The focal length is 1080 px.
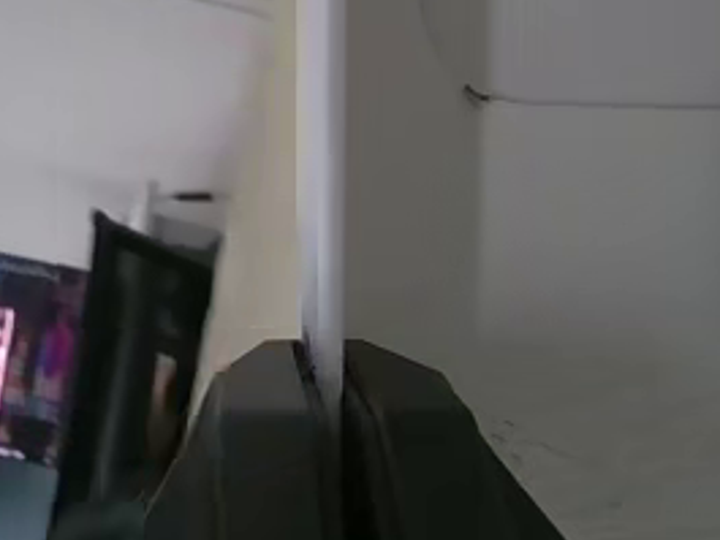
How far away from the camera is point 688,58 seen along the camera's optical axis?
4.63 inches

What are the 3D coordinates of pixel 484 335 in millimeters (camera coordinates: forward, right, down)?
(114, 13, 7)

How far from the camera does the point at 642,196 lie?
117 mm

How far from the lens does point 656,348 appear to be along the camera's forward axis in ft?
0.382

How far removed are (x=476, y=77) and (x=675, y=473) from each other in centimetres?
4.5

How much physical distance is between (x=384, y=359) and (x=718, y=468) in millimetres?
45

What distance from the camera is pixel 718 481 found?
0.115 m

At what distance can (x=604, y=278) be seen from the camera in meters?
0.116

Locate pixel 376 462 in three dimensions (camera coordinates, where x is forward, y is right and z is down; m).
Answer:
(0.074, 0.001, 0.013)

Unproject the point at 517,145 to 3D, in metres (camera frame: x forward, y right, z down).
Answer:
(0.115, 0.016, -0.013)

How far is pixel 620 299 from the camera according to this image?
0.117 metres

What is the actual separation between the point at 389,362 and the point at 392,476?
1.7 cm

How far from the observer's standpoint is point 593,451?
0.112 metres

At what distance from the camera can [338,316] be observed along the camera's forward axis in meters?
0.090

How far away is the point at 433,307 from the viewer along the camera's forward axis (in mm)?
113
